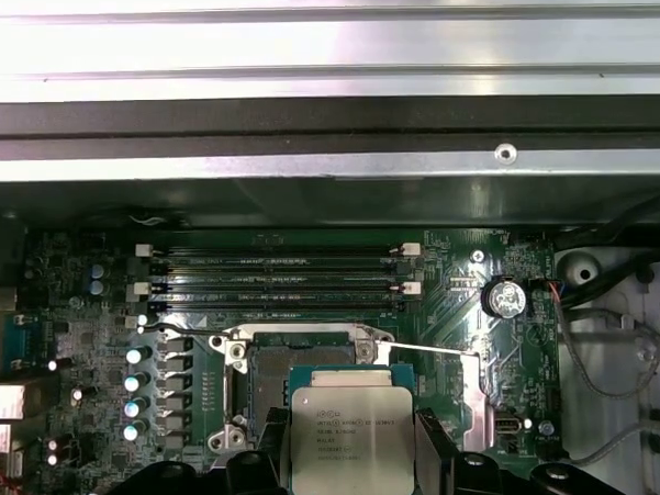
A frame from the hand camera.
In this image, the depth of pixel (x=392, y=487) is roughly fourteen centimetres.
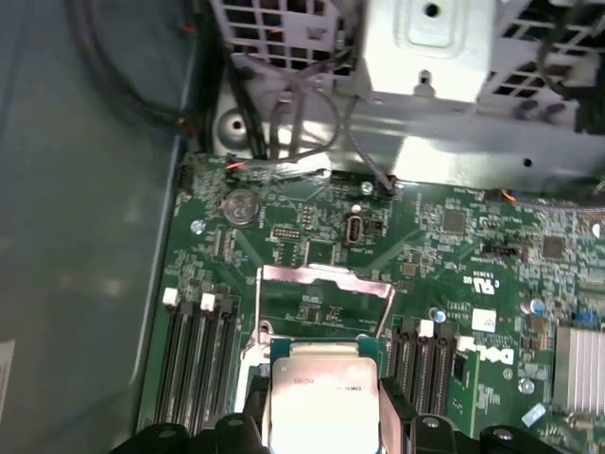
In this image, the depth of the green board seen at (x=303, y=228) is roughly twenty-two centimetres.
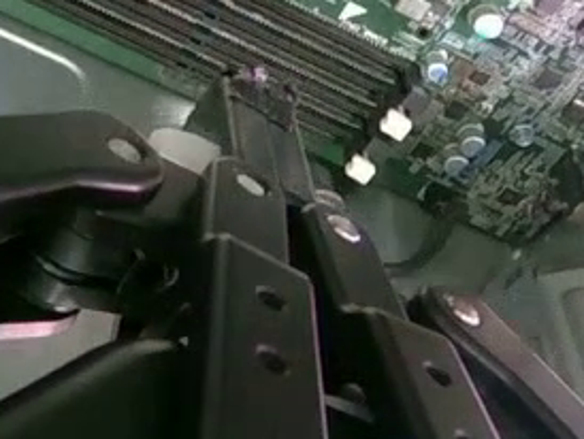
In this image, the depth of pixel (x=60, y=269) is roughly eleven centimetres.
